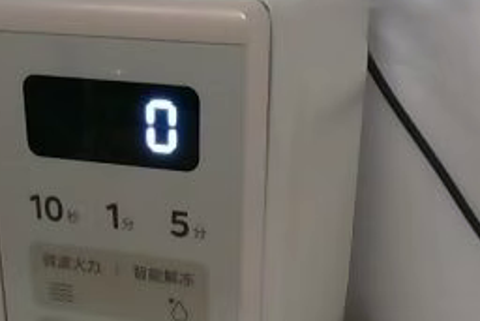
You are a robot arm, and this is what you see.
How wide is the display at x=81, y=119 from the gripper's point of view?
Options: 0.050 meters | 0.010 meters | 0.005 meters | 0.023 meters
0.023 meters

